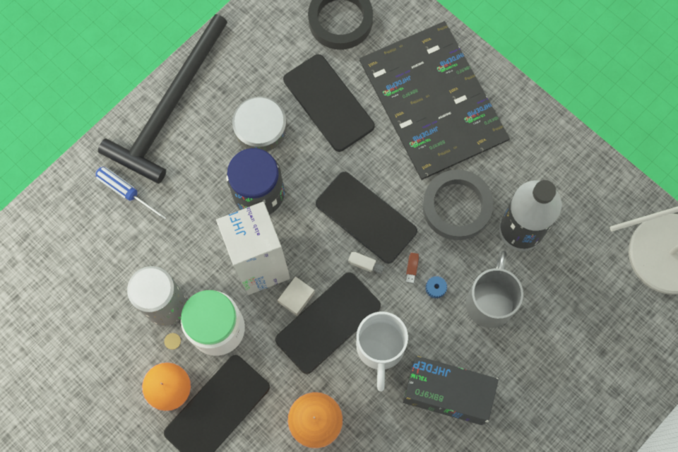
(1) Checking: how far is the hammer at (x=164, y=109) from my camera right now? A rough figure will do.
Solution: 5 feet
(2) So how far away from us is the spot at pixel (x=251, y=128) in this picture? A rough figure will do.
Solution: 5 feet
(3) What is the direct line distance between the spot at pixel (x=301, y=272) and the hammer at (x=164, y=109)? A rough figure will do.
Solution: 1 foot
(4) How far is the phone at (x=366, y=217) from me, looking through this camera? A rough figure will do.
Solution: 5 feet
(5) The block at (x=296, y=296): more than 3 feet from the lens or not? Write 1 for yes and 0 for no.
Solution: 1
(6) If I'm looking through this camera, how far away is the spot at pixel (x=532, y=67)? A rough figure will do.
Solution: 8 feet
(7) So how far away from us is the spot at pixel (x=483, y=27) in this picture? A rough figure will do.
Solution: 8 feet
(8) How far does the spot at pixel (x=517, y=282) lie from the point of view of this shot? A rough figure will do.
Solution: 5 feet
